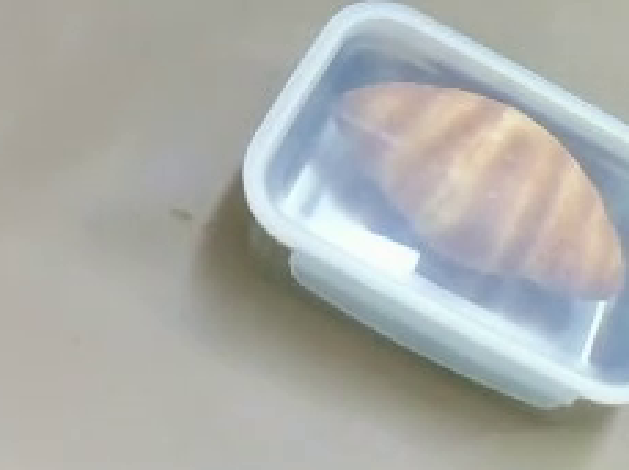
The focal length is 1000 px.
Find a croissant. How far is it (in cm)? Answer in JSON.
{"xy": [465, 169], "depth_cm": 42.2}
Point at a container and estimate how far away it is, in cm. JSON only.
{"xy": [325, 185], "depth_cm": 42.4}
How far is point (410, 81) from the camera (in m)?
0.441
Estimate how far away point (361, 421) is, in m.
0.403
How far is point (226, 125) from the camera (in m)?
0.452
